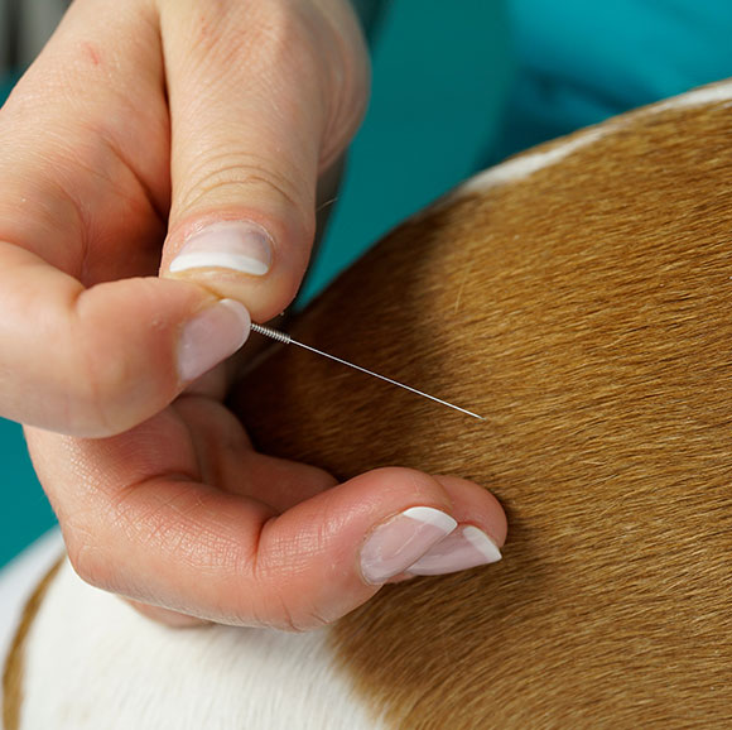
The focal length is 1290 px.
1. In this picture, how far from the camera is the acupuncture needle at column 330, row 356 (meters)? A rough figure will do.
The depth is 0.17 meters.
